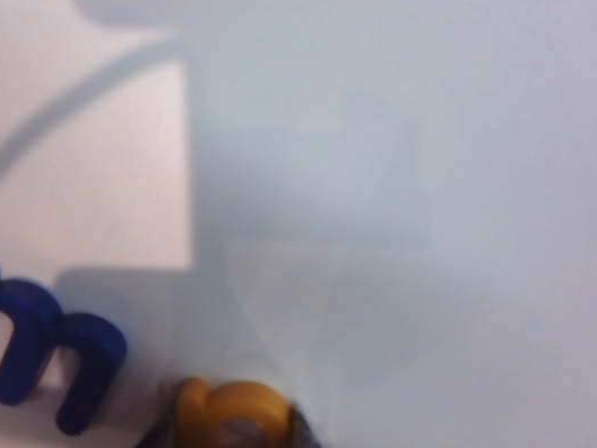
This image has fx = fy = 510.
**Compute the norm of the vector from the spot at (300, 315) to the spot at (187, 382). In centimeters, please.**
2.6 centimetres

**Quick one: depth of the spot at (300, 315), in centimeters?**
9.5 centimetres

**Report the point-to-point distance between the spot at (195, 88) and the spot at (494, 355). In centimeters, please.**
7.2 centimetres

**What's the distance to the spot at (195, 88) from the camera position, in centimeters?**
8.3 centimetres

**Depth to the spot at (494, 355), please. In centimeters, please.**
9.7 centimetres

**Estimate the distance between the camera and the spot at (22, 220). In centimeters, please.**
9.1 centimetres

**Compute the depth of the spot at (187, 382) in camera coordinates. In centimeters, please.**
9.8 centimetres

